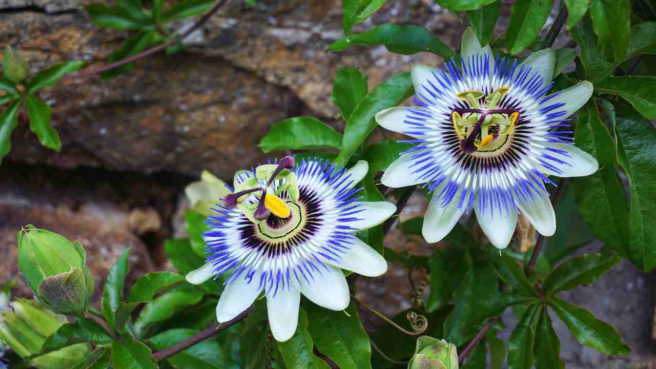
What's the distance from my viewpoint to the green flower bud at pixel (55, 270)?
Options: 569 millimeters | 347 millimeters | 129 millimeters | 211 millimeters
347 millimeters
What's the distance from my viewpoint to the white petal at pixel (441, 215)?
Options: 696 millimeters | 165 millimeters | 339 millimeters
339 millimeters
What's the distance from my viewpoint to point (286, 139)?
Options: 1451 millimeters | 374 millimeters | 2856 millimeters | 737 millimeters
374 millimeters
